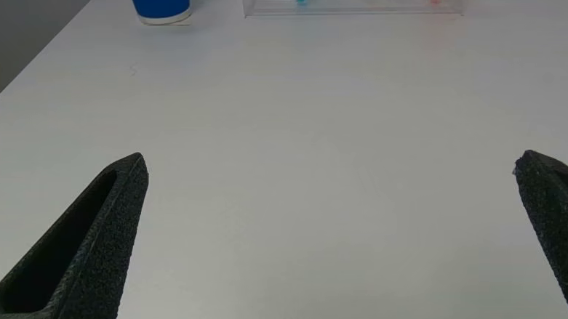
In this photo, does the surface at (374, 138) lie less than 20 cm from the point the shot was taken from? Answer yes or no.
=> no
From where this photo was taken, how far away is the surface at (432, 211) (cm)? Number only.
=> 28.7
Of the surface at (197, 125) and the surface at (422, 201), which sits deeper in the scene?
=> surface at (197, 125)
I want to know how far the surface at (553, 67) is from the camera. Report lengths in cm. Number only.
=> 41.9
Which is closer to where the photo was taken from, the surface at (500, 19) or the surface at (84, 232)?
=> surface at (84, 232)
